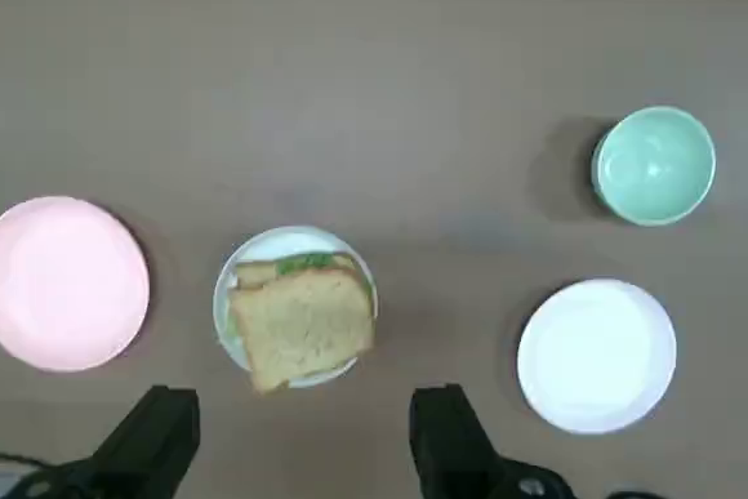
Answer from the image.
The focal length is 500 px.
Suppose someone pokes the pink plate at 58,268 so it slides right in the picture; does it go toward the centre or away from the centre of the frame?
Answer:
toward the centre
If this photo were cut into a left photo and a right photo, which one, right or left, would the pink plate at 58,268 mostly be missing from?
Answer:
right
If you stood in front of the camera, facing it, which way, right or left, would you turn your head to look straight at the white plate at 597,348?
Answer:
left
